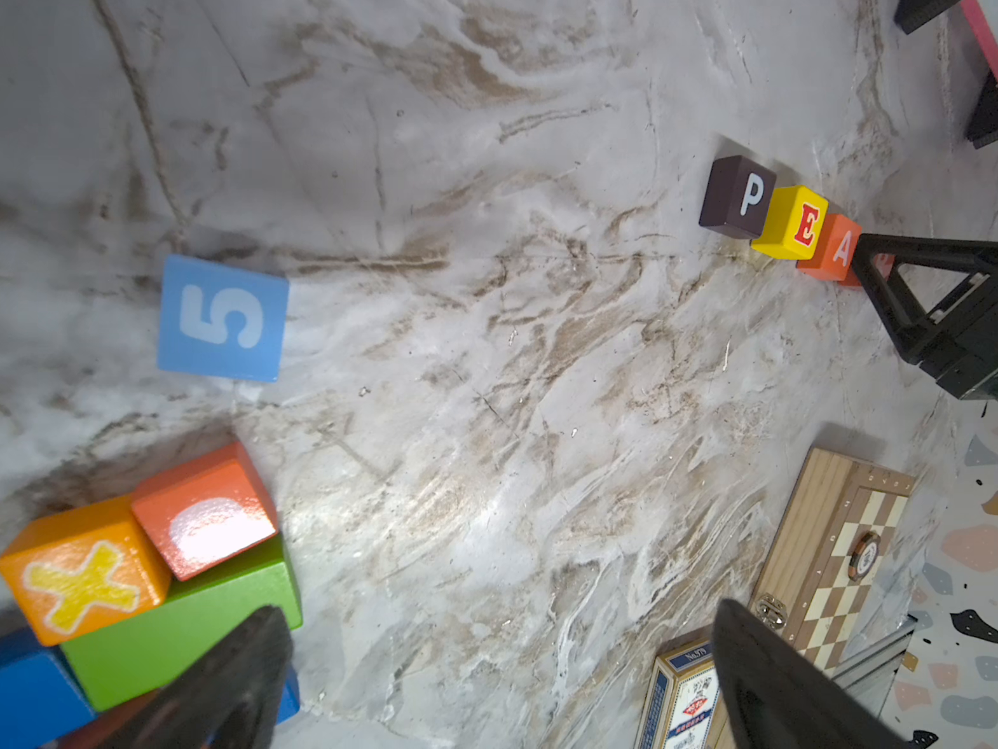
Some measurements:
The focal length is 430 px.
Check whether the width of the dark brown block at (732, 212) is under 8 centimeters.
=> yep
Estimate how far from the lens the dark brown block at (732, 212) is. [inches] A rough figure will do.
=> ~8 inches
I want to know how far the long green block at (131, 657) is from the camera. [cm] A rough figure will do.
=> ~13 centimeters
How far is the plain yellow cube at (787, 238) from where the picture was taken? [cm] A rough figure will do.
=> ~22 centimeters
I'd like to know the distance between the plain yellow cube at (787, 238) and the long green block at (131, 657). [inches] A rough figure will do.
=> ~12 inches
